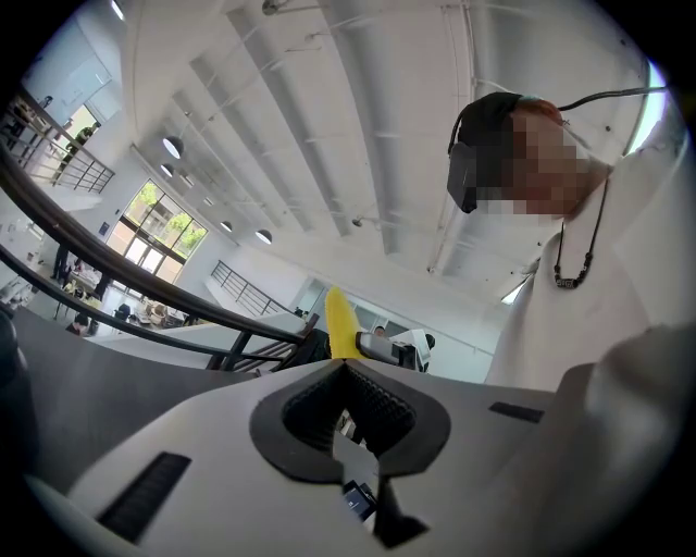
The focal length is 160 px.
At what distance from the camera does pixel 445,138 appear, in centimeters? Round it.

The depth of pixel 445,138 is 171 centimeters.

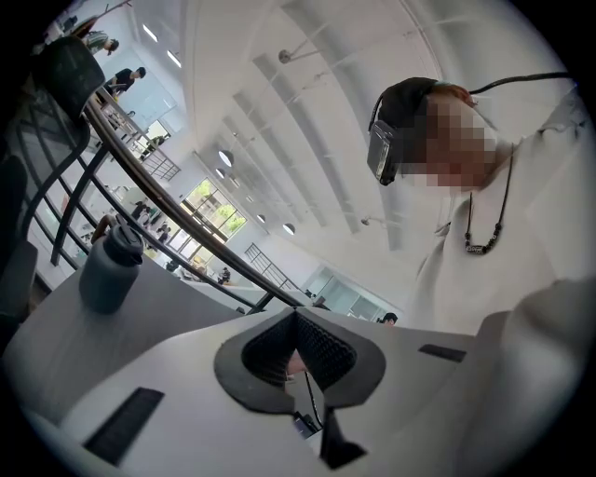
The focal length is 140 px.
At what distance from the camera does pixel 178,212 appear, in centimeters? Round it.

The depth of pixel 178,212 is 56 centimeters.

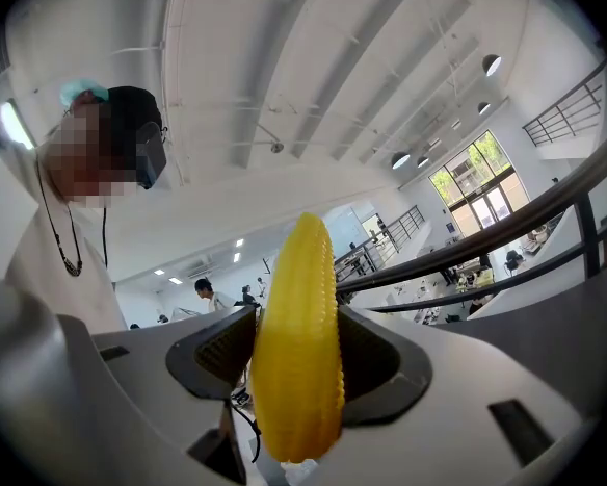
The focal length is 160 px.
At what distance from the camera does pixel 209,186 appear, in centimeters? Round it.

The depth of pixel 209,186 is 259 centimeters.

